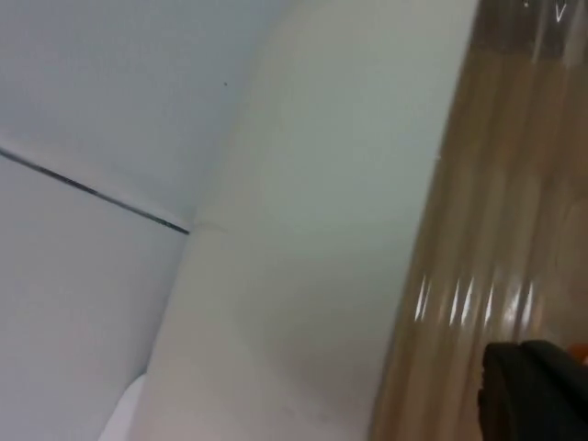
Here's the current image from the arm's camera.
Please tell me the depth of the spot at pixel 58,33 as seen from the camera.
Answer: 31.3 cm
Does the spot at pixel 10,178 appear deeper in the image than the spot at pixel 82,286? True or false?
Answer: false
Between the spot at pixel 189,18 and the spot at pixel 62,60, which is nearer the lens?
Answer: the spot at pixel 62,60
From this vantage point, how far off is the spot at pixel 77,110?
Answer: 34.0 cm
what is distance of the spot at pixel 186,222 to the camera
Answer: 45.4 cm
